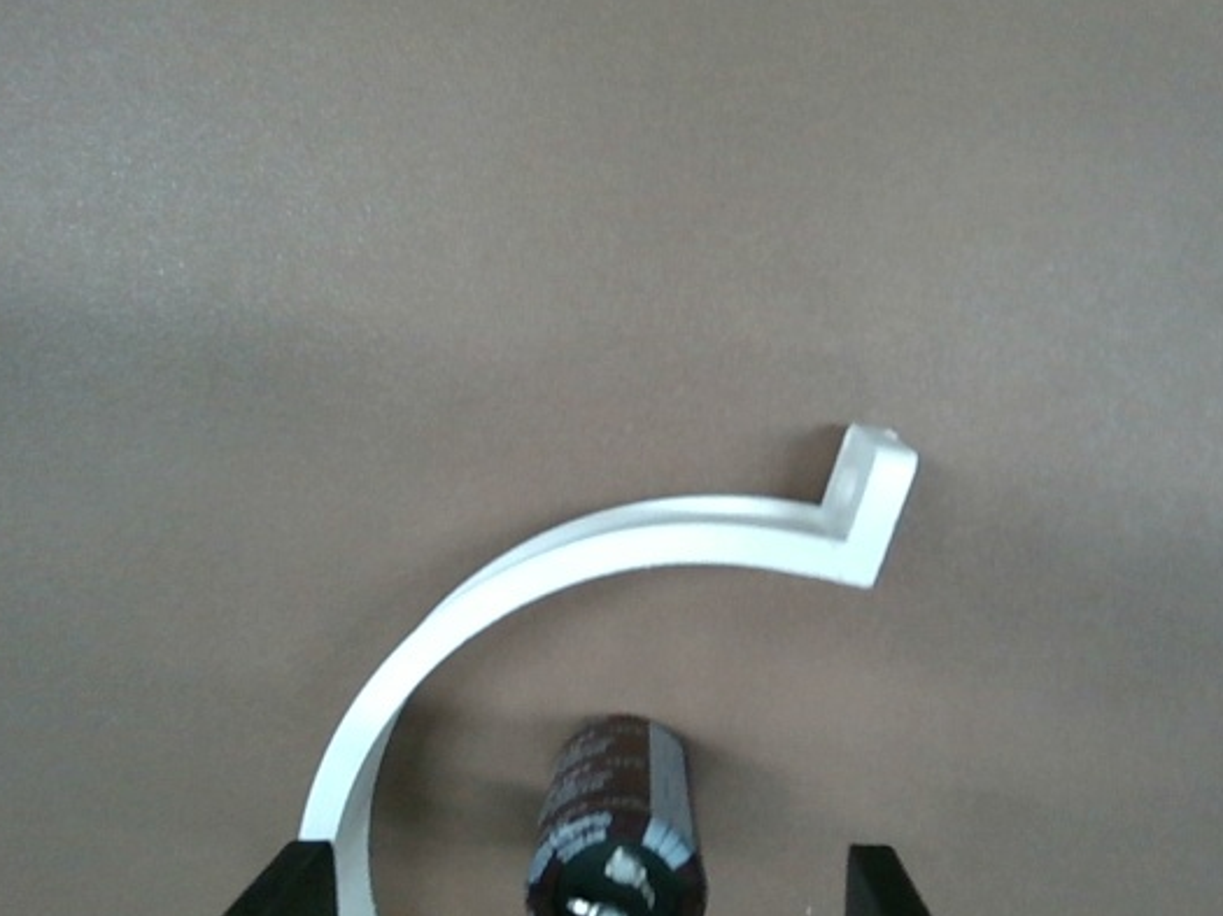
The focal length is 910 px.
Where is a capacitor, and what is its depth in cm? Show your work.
Location: (620, 840)
Opposite edges: (536, 843), (697, 843)
Span in the image = 697 - 536 = 161 px
Physical span ≈ 2.5 cm
Distance from the camera = focal length × physical span / span in the image = 910 × 2.5 / 161 = 14.1 cm
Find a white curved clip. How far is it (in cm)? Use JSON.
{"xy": [595, 560], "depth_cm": 15.3}
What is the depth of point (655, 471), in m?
0.18
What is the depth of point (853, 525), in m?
0.15
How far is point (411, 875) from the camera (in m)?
0.19
